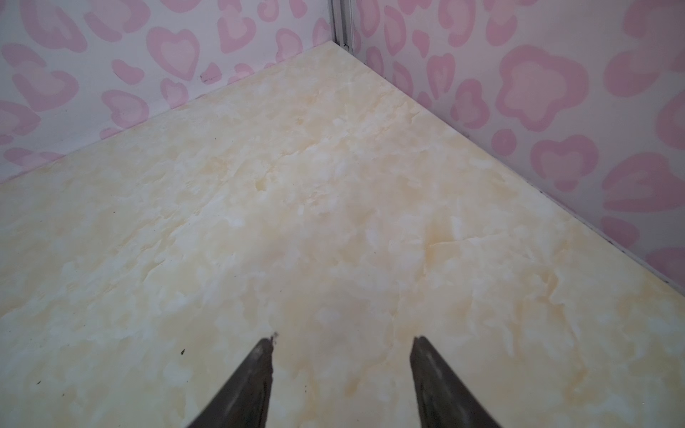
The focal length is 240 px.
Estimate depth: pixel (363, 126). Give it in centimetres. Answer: 32.7
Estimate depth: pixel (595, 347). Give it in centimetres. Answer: 17.4
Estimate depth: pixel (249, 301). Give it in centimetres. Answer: 22.0
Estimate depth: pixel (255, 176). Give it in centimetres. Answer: 30.1
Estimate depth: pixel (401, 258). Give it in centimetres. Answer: 22.5
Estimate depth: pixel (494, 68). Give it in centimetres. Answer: 28.8
